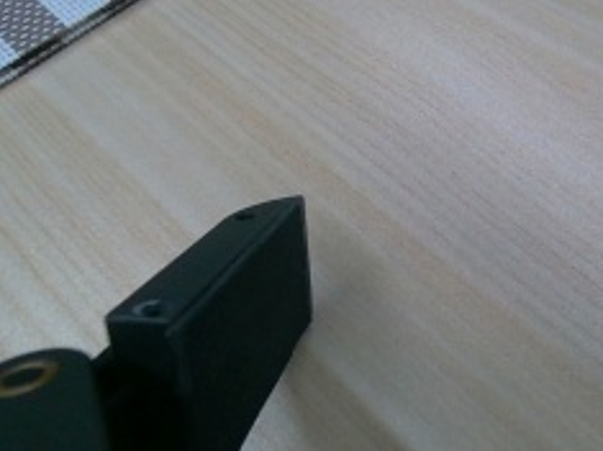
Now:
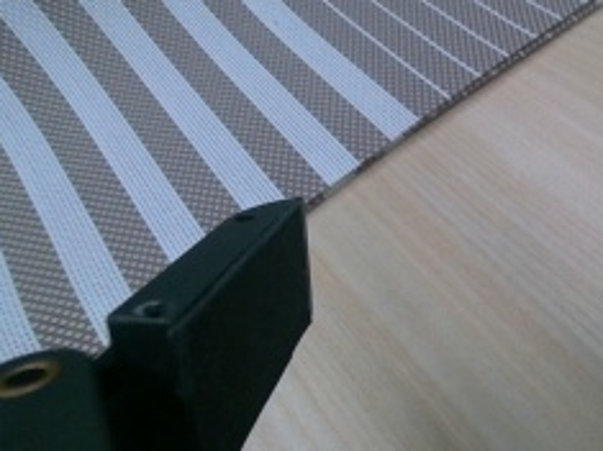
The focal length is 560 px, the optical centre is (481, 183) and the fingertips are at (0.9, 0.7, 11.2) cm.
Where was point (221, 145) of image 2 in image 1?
out of view
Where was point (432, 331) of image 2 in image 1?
[192, 180]
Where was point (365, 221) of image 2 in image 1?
[117, 67]
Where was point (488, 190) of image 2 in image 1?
[272, 25]
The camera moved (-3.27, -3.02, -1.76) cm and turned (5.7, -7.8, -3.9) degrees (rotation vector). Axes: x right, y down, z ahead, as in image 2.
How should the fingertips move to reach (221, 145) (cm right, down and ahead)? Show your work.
Match in image 1: out of view, so can't triangulate
Depth by eye: about 17.8 cm
Right of the camera = (x - centre x) * depth / focal length = (221 - 481) * 17.8 / 560 = -8.3 cm
Down from the camera = (y - centre y) * depth / focal length = (145 - 183) * 17.8 / 560 = -1.2 cm
From the fingertips = (right, down, depth) - fingertips = (-8.3, -1.2, 17.8) - (0.9, 0.7, 11.2) = (-9.2, -1.9, 6.6) cm
Is that point where the fingertips would close? no
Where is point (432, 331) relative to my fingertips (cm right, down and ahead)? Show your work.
Match in image 1: (192, 180)
Lens distortion: small
Corrected for the turn = (192, 180) rotated by (-5.7, 7.8, 3.9) degrees = (281, 218)
Shift in x = 281 - 432 = -151 px
Pixels from centre = 281 - 481 = -200 px
Depth = (focal length * move right - pixels from centre * move ahead) / shift = (560 * (-3.27) - (-200) * (-1.76)) / (-151) = (-1831.2 - 352) / (-151) = -2183.2 / (-151) = 14.5 cm
Right of the camera = (x - centre x) * depth / focal length = (432 - 481) * 14.5 / 560 = -1.3 cm
Down from the camera = (y - centre y) * depth / focal length = (331 - 183) * 14.5 / 560 = 3.8 cm
From the fingertips = (right, down, depth) - fingertips = (-1.3, 3.8, 14.5) - (0.9, 0.7, 11.2) = (-2.2, 3.1, 3.3) cm
Is that point where the fingertips would close? no
